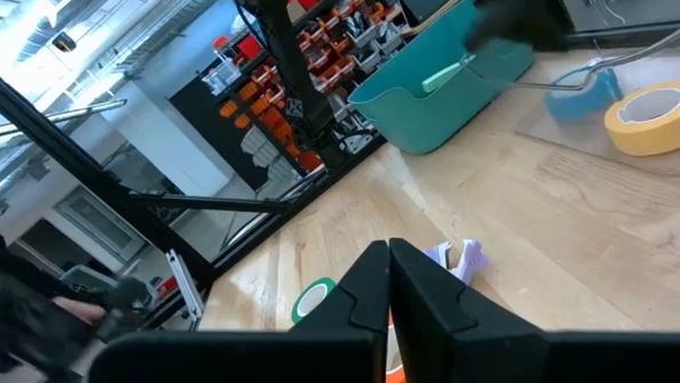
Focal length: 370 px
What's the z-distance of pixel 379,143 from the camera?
Around 0.73 m
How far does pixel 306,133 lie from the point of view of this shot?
Around 0.70 m
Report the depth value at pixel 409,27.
Around 2.27 m
